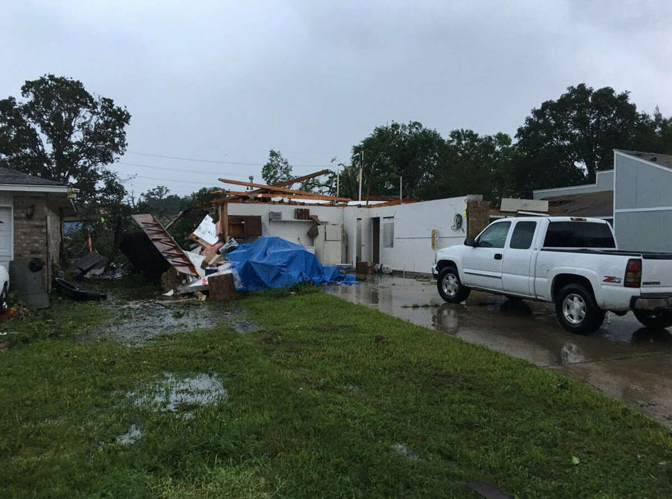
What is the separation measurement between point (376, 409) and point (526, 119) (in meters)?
51.8

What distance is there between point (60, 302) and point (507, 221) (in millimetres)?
10229

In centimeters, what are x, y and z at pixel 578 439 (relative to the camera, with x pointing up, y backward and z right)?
(-147, -367, 187)

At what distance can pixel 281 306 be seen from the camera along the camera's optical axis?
33.4 ft

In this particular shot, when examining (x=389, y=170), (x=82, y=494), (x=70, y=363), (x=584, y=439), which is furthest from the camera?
(x=389, y=170)

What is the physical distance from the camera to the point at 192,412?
13.5 ft

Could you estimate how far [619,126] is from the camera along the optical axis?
45.3m

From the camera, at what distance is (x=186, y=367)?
5633 mm

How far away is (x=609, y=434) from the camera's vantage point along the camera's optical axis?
3748 mm

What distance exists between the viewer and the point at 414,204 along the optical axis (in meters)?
17.7

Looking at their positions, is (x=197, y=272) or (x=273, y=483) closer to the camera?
(x=273, y=483)

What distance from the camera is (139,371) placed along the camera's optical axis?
215 inches

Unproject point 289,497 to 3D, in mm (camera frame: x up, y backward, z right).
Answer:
(-1469, -2826, -277)

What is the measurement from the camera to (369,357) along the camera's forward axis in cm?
591

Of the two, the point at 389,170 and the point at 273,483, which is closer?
the point at 273,483

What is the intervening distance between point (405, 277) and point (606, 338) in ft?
32.4

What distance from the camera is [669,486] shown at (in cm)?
301

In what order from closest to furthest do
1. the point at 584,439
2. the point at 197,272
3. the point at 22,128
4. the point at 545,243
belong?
the point at 584,439 < the point at 545,243 < the point at 197,272 < the point at 22,128

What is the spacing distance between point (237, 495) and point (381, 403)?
178cm

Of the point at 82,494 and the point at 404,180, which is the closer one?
the point at 82,494

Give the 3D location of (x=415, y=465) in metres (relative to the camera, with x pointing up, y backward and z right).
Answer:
(-1.45, -3.20, 0.53)

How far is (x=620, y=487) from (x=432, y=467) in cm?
115

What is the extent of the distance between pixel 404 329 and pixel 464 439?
4005 millimetres
